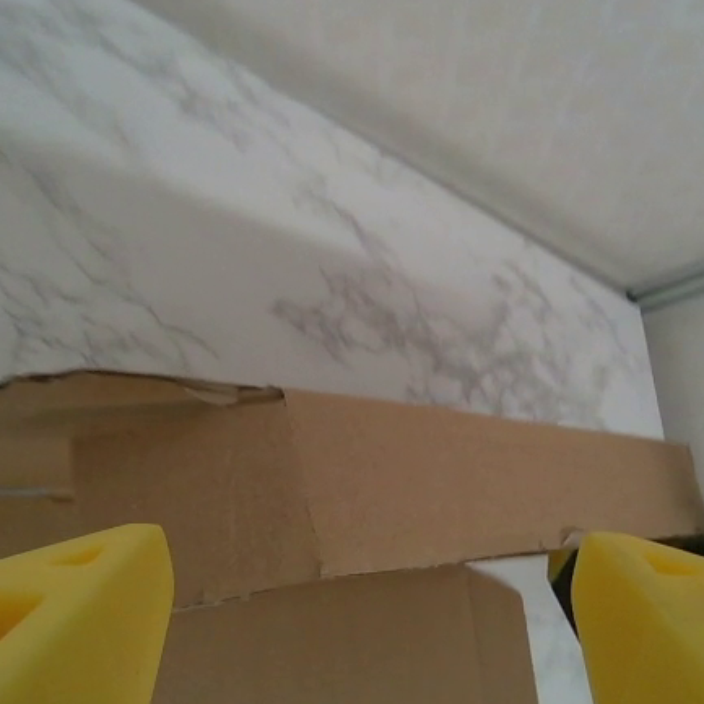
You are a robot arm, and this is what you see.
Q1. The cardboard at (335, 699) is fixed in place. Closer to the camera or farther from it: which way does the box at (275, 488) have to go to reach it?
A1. farther

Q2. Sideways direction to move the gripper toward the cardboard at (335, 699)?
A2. left

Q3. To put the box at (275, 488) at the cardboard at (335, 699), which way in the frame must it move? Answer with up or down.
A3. down

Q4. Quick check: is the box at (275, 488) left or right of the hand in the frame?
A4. left

